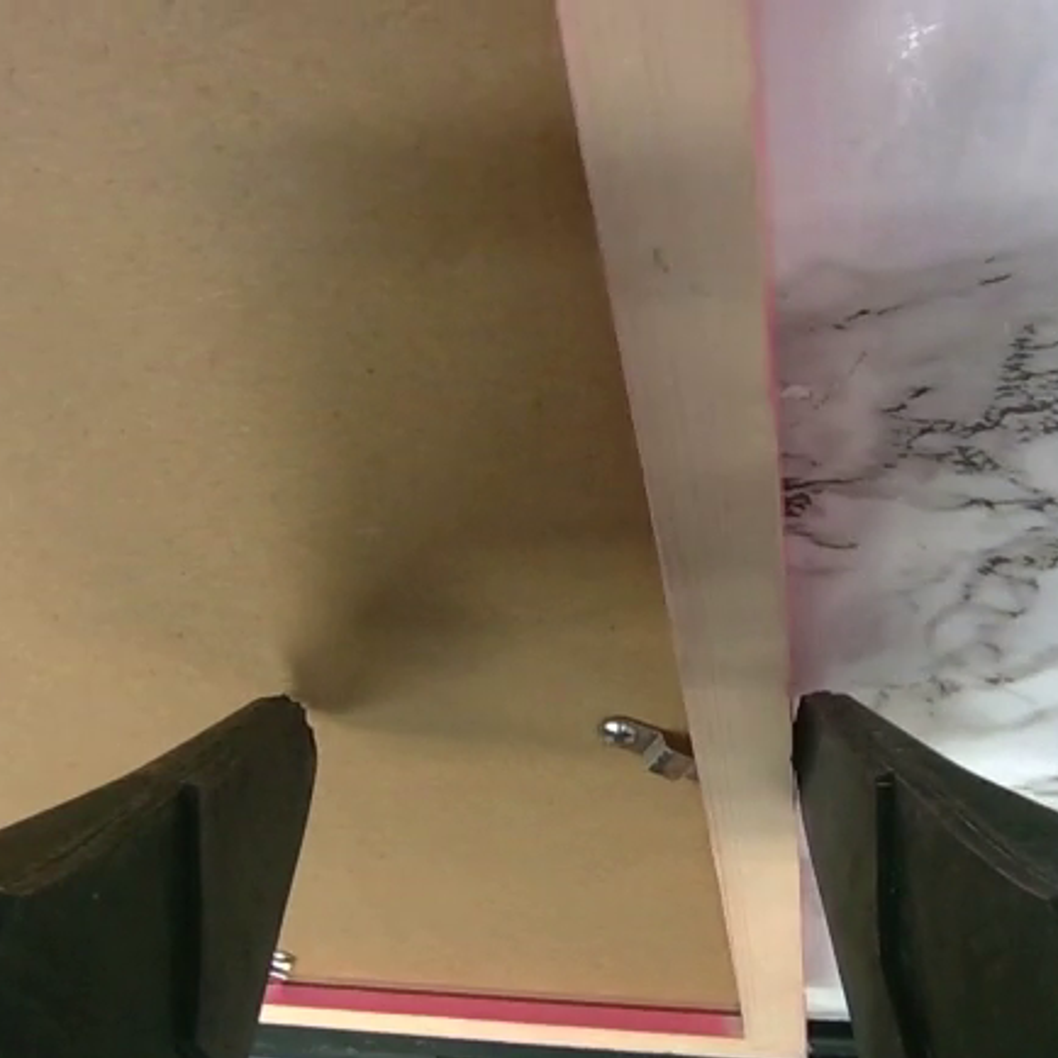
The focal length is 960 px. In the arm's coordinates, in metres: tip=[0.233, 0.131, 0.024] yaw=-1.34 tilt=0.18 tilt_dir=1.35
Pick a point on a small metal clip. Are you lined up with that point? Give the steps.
Small metal clip: pixel (625, 732)
Where the gripper would land: (561, 678)
Error right in the picture ≈ 0.011 m
Error up in the picture ≈ -0.012 m
Picture right, in the arm's axes = (cos(yaw), sin(yaw)) = (cos(-1.34), sin(-1.34)) = (0.229, -0.973)
Picture up, in the arm's axes = (-sin(yaw), cos(yaw)) = (0.973, 0.229)
Move = error right × picture right + error up × picture up = 0.011 × (0.229, -0.973) + (-0.012) × (0.973, 0.229) = (-0.009, -0.013) m
Target = tip + move = (0.233, 0.131) + (-0.009, -0.013) = (0.224, 0.118) m
Length of the move = √((-0.009)² + (-0.013)²) = 0.016 m
Lined up (within 0.02 m)? 0.016 < 0.02, so yes
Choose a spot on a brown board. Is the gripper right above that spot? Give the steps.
Brown board: pixel (213, 383)
Where the gripper would land: (561, 678)
Error right in the picture ≈ -0.043 m
Error up in the picture ≈ 0.051 m
Picture right, in the arm's axes = (cos(yaw), sin(yaw)) = (cos(-1.34), sin(-1.34)) = (0.229, -0.973)
Picture up, in the arm's axes = (-sin(yaw), cos(yaw)) = (0.973, 0.229)
Move = error right × picture right + error up × picture up = -0.043 × (0.229, -0.973) + 0.051 × (0.973, 0.229) = (0.040, 0.054) m
Target = tip + move = (0.233, 0.131) + (0.040, 0.054) = (0.273, 0.185) m
Length of the move = √(0.040² + 0.054²) = 0.067 m
Lined up (within 0.02 m)? 0.067 ≥ 0.02, so no
